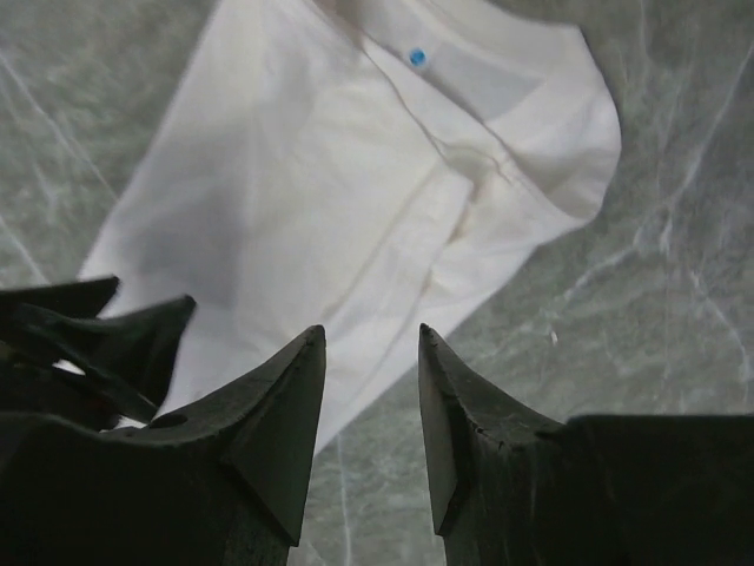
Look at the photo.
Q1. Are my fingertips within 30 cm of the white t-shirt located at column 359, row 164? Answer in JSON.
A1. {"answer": true}

